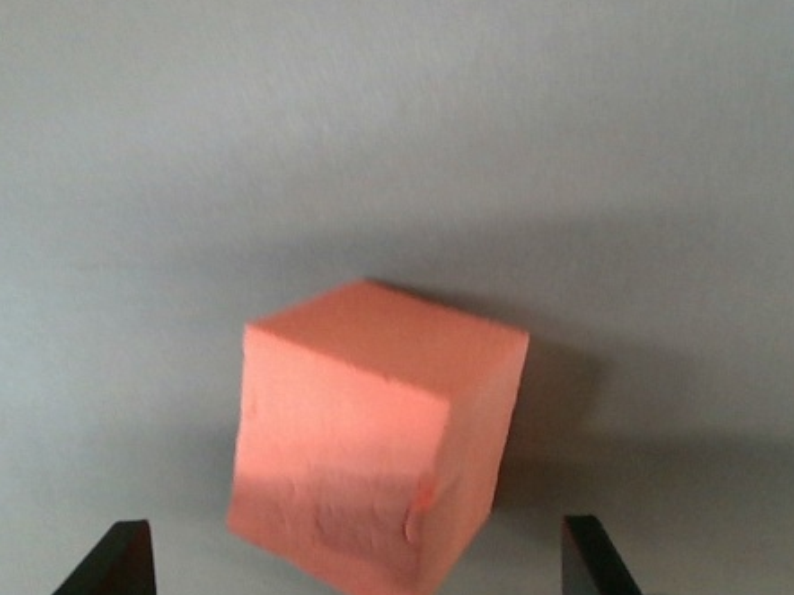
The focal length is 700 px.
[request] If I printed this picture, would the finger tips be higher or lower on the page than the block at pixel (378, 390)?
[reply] In the picture, the finger tips appear lower than the block at pixel (378, 390).
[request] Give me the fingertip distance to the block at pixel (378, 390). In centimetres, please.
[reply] About 4 cm from the block at pixel (378, 390).
